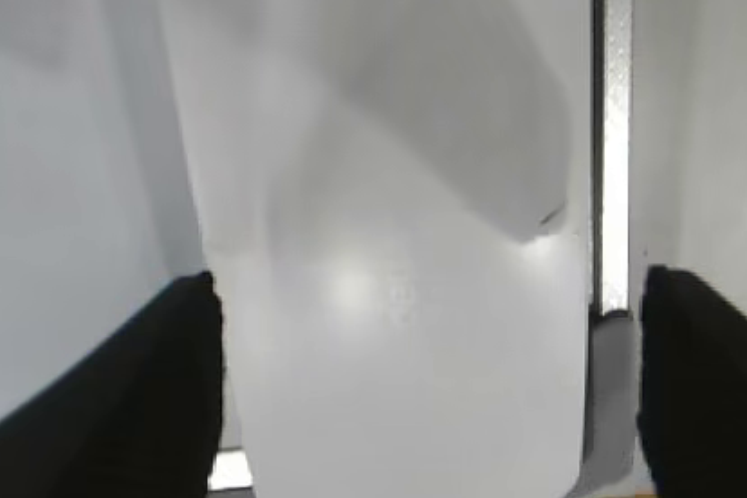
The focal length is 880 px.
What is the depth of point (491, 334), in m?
0.15
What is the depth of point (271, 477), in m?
0.16
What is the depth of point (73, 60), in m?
0.16
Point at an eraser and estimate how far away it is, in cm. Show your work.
Pixel: (381, 159)
Opposite edges: (192, 182), (589, 159)
Size in the image = sqrt((589 - 192)^2 + (182 - 159)^2) = 398 px
Physical size ≈ 6.1 cm
Distance = focal length * physical size / size in the image = 880 * 6.1 / 398 = 13.5 cm
